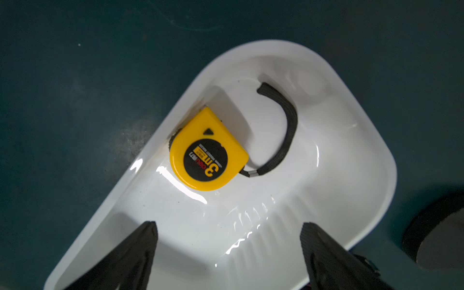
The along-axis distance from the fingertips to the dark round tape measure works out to 4.7cm.
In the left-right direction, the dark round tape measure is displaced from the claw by 1.9cm to the left.
